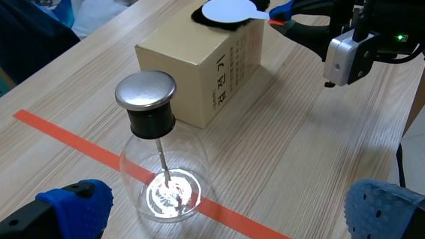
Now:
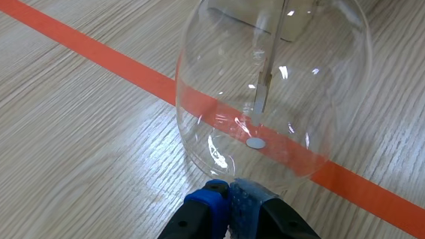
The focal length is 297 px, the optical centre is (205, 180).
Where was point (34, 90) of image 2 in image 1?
[55, 175]
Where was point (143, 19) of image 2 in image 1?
[116, 125]
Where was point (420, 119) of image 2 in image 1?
[268, 173]
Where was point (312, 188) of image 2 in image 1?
[202, 218]
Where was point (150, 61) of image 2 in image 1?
[119, 152]
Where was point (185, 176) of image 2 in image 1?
[136, 217]
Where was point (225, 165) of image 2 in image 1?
[157, 209]
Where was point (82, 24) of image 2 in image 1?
[81, 131]
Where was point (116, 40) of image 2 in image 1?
[100, 140]
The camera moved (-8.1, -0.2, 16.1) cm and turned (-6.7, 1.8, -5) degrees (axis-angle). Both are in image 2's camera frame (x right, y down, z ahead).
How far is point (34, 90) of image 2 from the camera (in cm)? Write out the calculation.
Match in image 1: (55, 175)
Lens distortion: small
Without the rotation = (55, 175) rotated by (6.7, -1.8, 5) degrees = (44, 126)
Shift in y = 126 - 90 = 36 px
Pixels from centre = 126 - 180 = -54 px
Depth = (focal length · move down - pixels from centre · move ahead) / shift = (297 · (-0.2) - (-54) · 16.1) / 36 = (-59.4 - (-869.4)) / 36 = 810 / 36 = 22.5 cm
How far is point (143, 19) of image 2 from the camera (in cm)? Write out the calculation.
Match in image 1: (116, 125)
Lens distortion: small
Without the rotation = (116, 125) rotated by (6.7, -1.8, 5) degrees = (110, 79)
Shift in y = 79 - 19 = 60 px
Pixels from centre = 79 - 180 = -101 px
Depth = (focal length · move down - pixels from centre · move ahead) / shift = (297 · (-0.2) - (-101) · 16.1) / 60 = (-59.4 - (-1626.1)) / 60 = 1566.7 / 60 = 26.1 cm
